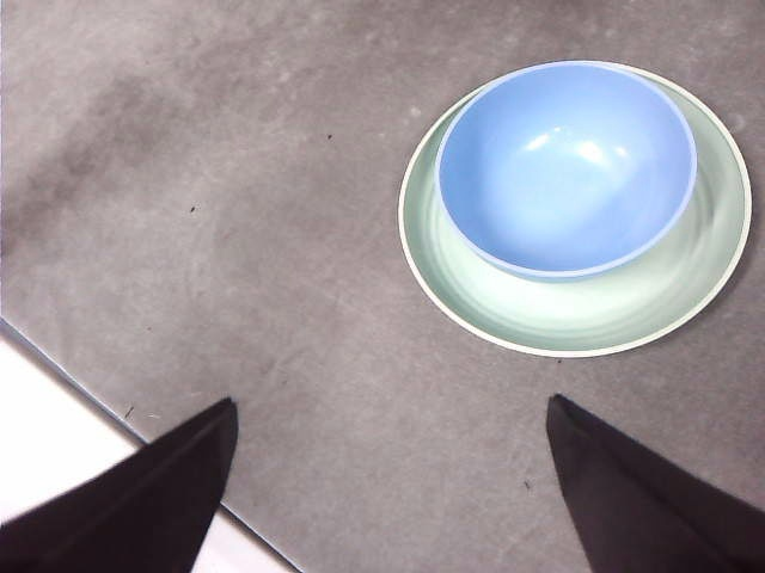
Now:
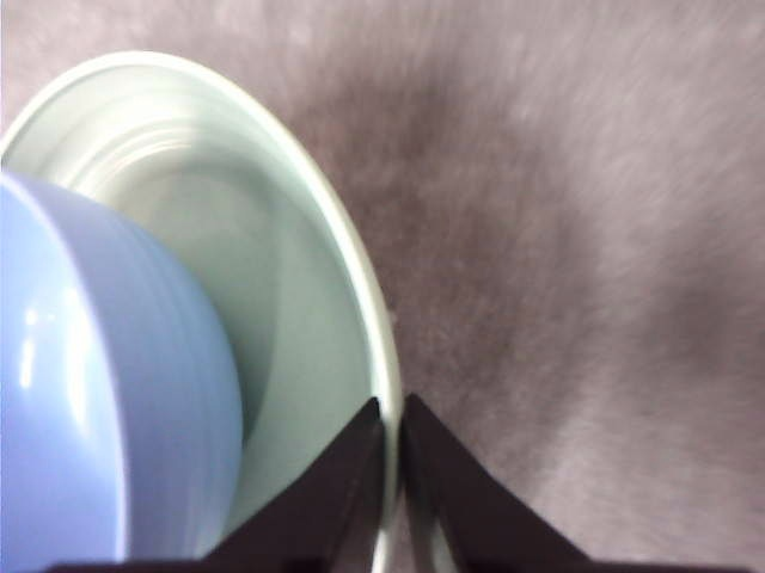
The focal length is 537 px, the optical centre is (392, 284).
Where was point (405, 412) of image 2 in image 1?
on the gripper
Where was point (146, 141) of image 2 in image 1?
out of view
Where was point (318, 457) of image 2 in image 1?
on the gripper
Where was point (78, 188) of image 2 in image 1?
out of view
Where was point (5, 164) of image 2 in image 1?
out of view
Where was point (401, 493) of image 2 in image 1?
on the gripper
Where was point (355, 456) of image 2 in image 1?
on the gripper
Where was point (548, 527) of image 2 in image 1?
on the gripper
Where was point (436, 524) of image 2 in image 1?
on the gripper
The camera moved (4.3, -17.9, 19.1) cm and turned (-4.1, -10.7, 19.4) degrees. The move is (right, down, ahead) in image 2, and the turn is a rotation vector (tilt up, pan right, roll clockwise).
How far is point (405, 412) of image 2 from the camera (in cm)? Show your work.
Match in image 1: it moves with the camera, so can't triangulate
Estimated depth ≈ 11.3 cm
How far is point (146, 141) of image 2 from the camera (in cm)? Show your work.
Match in image 1: out of view, so can't triangulate
Estimated depth ≈ 16.2 cm
